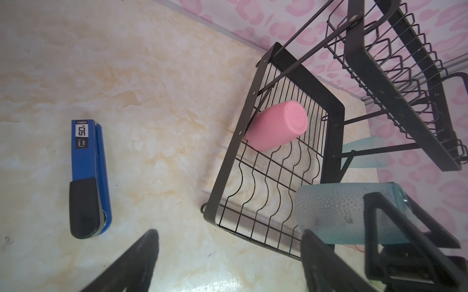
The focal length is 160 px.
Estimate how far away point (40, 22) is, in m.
0.25
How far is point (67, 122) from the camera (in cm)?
24.4
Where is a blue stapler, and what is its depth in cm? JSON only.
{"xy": [87, 177], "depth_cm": 20.4}
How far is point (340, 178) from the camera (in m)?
0.39
